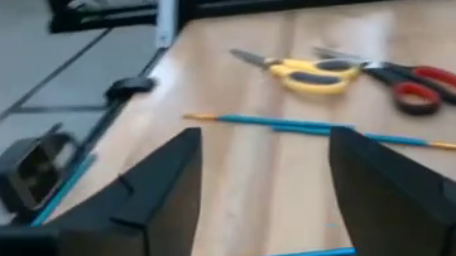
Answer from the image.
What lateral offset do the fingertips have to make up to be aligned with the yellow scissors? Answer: Right: 8.5 centimeters
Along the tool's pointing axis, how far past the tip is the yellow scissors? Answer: 30.5 centimeters
